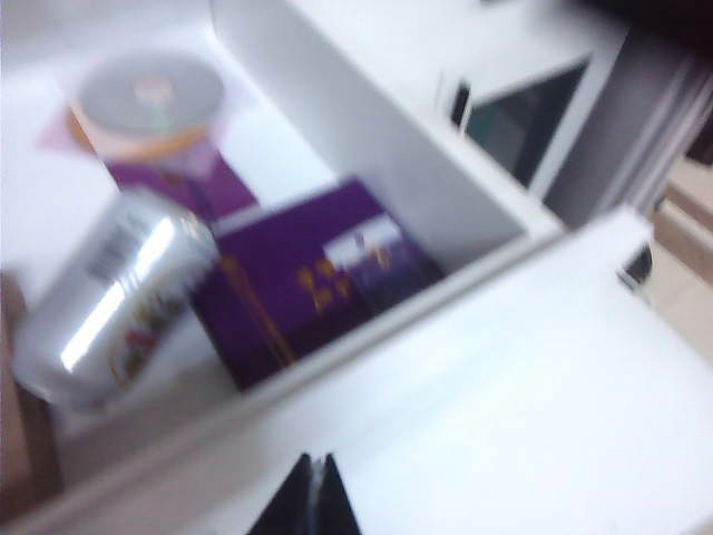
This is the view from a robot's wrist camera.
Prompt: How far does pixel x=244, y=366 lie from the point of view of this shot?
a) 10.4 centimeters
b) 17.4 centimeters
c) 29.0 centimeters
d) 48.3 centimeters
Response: c)

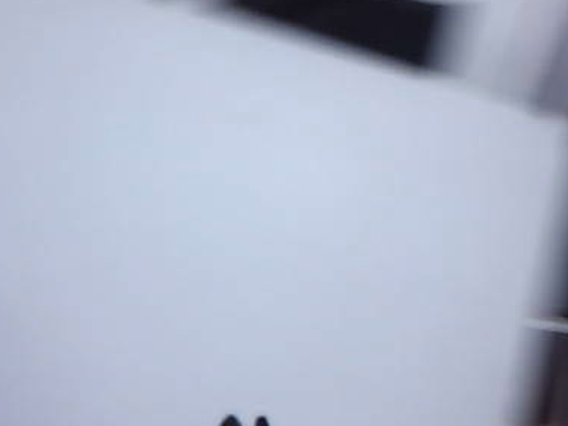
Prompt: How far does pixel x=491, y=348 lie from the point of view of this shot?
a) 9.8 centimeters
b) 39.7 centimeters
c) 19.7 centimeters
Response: b)

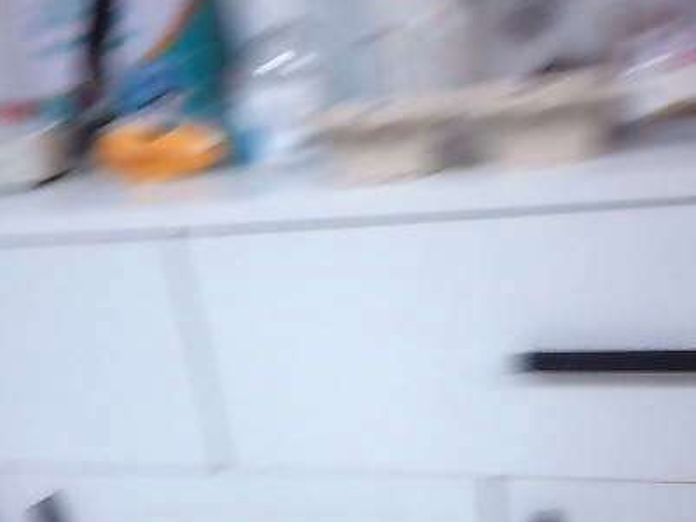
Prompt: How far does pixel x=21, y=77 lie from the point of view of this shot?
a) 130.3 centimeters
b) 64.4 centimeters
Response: a)

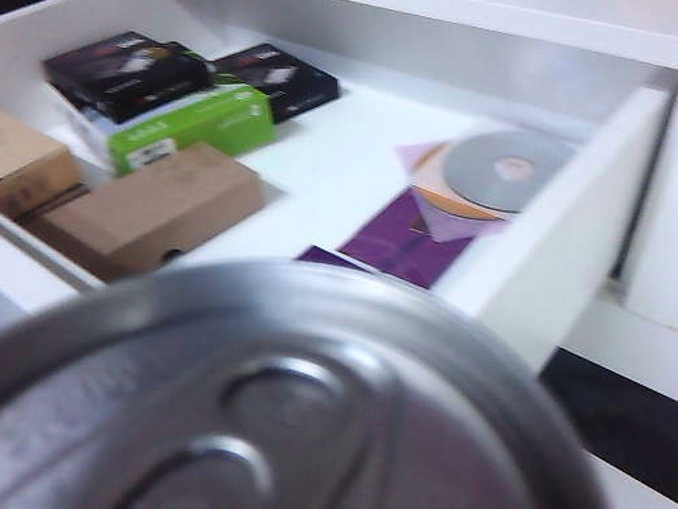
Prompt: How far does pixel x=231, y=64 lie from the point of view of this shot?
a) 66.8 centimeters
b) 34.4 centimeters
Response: a)

